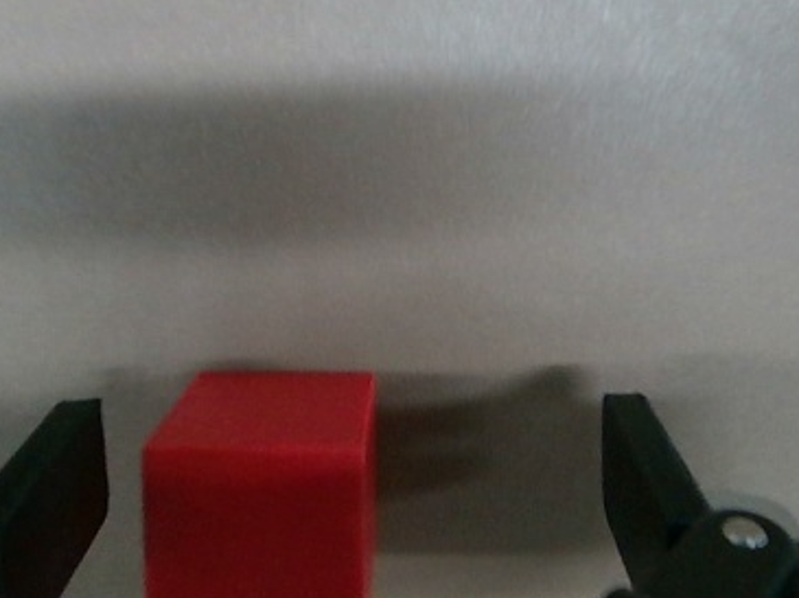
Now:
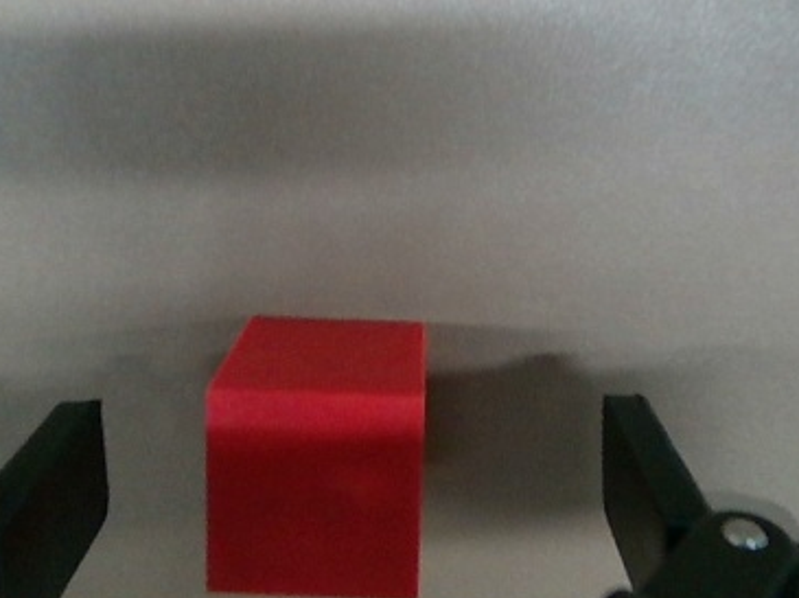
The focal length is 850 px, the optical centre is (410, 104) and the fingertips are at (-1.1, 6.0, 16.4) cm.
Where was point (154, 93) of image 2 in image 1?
[125, 158]
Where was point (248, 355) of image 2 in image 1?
[190, 408]
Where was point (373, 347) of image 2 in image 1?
[318, 397]
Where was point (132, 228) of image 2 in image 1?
[114, 286]
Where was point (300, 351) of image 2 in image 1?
[251, 399]
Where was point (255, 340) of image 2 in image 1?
[198, 393]
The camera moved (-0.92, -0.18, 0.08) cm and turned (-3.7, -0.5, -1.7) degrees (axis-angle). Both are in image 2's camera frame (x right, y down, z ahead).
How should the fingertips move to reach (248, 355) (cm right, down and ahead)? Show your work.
Match in image 1: (190, 408)
Lens distortion: small
With the camera's turn undone = (190, 408) rotated by (3.7, 0.5, 1.7) degrees = (194, 340)
Shift in x = 194 - 248 = -54 px
Pixels from centre = 194 - 410 = -216 px
Depth = (focal length * move right - pixels from centre * move ahead) / shift = (850 * (-0.92) - (-216) * 0.08) / (-54) = (-782 - (-17.28)) / (-54) = -764.72 / (-54) = 14.2 cm
Right of the camera = (x - centre x) * depth / focal length = (248 - 410) * 14.2 / 850 = -2.7 cm
Down from the camera = (y - centre y) * depth / focal length = (355 - 104) * 14.2 / 850 = 4.2 cm
Offset = (right, down, depth) - fingertips = (-2.7, 4.2, 14.2) - (-1.1, 6.0, 16.4) = (-1.6, -1.8, -2.2) cm
Would the fingertips close on that exact spot? no
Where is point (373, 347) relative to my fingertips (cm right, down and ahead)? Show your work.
Match in image 1: (318, 397)
Lens distortion: small
With the camera's turn undone = (318, 397) rotated by (3.7, 0.5, 1.7) degrees = (320, 334)
Shift in x = 320 - 373 = -53 px
Pixels from centre = 320 - 410 = -90 px
Depth = (focal length * move right - pixels from centre * move ahead) / shift = (850 * (-0.92) - (-90) * 0.08) / (-53) = (-782 - (-7.2)) / (-53) = -774.8 / (-53) = 14.6 cm
Right of the camera = (x - centre x) * depth / focal length = (373 - 410) * 14.6 / 850 = -0.6 cm
Down from the camera = (y - centre y) * depth / focal length = (347 - 104) * 14.6 / 850 = 4.2 cm
Offset = (right, down, depth) - fingertips = (-0.6, 4.2, 14.6) - (-1.1, 6.0, 16.4) = (0.5, -1.8, -1.8) cm
Would the fingertips close on that exact spot? no
